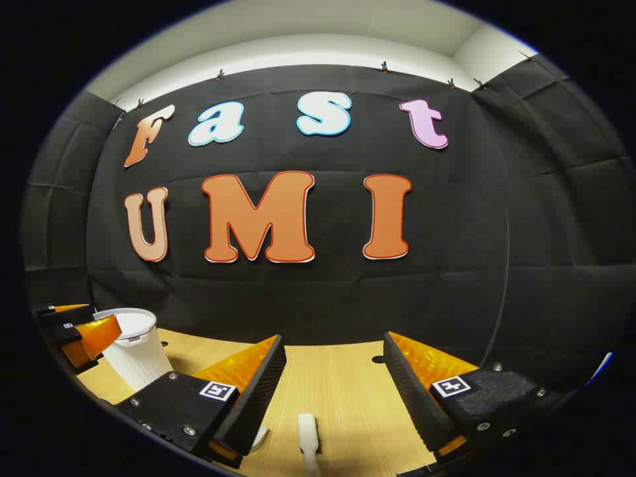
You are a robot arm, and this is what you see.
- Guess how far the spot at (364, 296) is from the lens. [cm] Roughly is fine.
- I'd say 61cm.
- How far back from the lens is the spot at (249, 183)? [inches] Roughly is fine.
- That's 24in.
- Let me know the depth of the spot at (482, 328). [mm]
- 582mm, roughly.
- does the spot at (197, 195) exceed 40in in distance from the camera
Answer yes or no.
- No
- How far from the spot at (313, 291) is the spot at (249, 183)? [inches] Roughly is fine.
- Estimated: 16in.
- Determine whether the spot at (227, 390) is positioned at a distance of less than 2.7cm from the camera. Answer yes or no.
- No
